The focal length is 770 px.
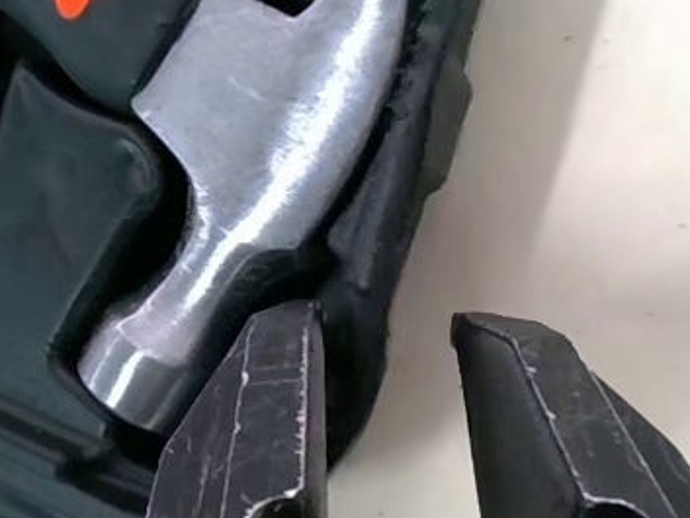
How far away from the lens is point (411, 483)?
0.12 m

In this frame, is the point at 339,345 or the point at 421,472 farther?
the point at 421,472

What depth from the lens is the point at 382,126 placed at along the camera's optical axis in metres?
0.11

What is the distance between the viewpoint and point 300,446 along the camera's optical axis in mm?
66

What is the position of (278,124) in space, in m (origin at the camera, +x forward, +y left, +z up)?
(0.106, 0.009, 0.018)

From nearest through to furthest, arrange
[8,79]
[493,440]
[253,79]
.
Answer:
1. [493,440]
2. [253,79]
3. [8,79]

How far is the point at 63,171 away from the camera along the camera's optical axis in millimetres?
118

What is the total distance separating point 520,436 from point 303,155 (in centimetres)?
4.9

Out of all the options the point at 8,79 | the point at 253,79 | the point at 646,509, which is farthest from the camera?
the point at 8,79

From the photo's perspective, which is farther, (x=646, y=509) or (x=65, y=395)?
(x=65, y=395)

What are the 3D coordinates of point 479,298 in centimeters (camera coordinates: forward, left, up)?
(12.7, -2.2, -0.6)

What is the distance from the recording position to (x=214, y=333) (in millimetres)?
110

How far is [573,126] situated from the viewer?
12.5cm

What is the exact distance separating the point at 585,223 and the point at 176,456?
80mm

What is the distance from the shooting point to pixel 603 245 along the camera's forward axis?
122mm

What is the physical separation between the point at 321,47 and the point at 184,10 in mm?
21

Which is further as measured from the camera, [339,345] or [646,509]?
[339,345]

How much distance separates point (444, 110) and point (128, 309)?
0.178 feet

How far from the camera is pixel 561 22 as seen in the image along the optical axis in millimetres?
127

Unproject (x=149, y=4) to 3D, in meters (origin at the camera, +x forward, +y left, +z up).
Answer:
(0.112, 0.028, 0.036)

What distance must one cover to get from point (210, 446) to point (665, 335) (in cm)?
8.0

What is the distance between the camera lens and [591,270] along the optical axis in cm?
12.2

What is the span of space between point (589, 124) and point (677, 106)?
0.01 m
